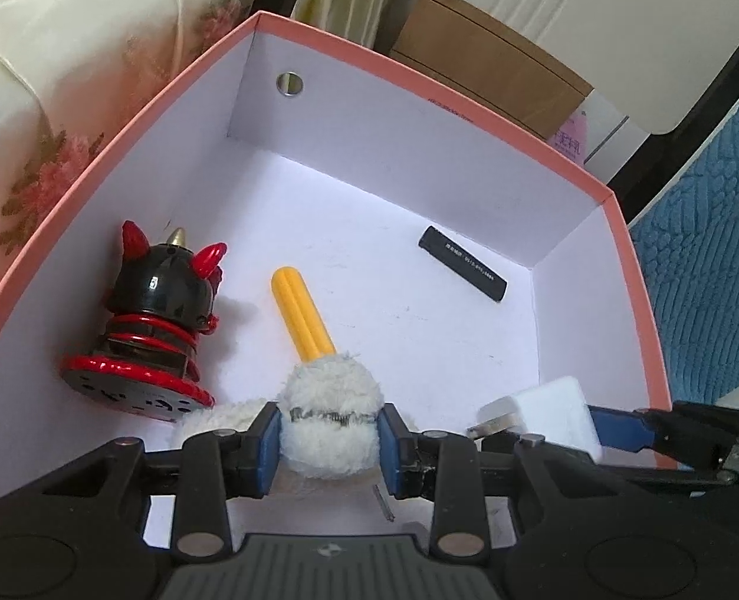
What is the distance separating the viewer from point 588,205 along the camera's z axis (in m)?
0.341

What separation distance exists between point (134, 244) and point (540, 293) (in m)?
0.336

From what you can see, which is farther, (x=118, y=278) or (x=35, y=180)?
(x=118, y=278)

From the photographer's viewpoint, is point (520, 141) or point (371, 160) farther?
point (371, 160)

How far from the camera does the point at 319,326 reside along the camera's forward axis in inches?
10.45

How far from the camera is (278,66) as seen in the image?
0.288m

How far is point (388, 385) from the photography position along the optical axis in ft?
0.936

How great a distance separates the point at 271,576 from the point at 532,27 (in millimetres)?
336

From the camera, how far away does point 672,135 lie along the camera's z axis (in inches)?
10.92

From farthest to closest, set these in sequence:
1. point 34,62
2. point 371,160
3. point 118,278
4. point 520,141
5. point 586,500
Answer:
1. point 371,160
2. point 520,141
3. point 118,278
4. point 34,62
5. point 586,500

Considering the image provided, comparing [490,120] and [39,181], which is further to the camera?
[490,120]

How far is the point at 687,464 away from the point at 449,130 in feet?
0.890

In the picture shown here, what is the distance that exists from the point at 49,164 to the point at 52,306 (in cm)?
7.2

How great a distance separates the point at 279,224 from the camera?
315mm

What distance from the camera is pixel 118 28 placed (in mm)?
168

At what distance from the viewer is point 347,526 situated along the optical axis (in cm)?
22.5

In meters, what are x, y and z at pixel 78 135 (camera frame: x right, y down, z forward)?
(-0.138, -0.082, 0.169)

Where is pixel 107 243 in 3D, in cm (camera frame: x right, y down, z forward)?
(-12.1, -2.8, 17.8)

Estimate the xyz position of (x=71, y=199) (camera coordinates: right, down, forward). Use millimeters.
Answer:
(-105, -37, 129)

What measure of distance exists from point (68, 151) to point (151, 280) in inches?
3.06

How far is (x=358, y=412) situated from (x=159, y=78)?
8.54 inches

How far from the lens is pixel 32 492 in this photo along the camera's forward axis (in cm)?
5.8

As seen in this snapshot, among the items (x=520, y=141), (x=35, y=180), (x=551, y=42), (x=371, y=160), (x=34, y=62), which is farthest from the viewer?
(x=371, y=160)
